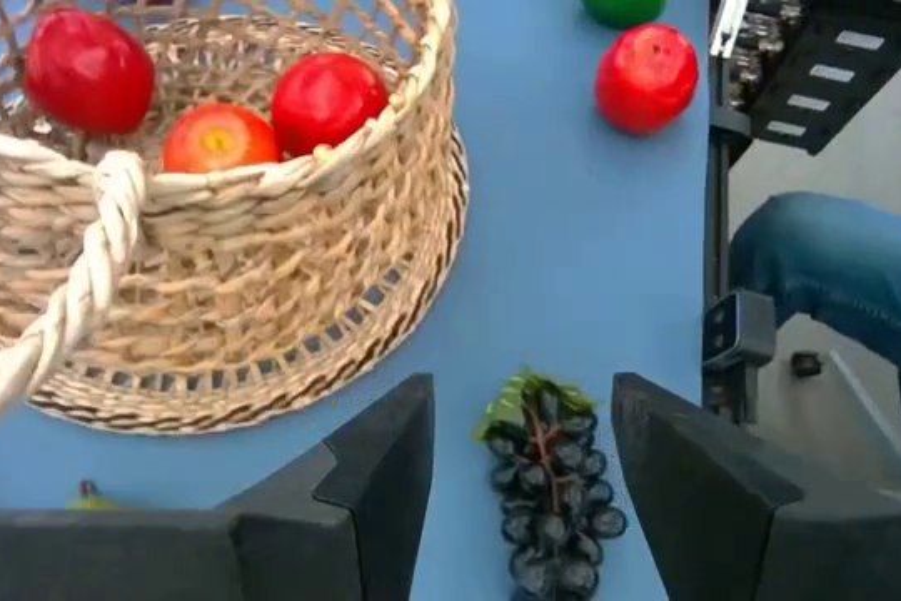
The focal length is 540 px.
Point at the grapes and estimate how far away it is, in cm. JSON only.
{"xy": [548, 484], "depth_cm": 31.0}
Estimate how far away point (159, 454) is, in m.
0.338
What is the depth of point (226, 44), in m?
0.446
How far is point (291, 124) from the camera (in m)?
0.352
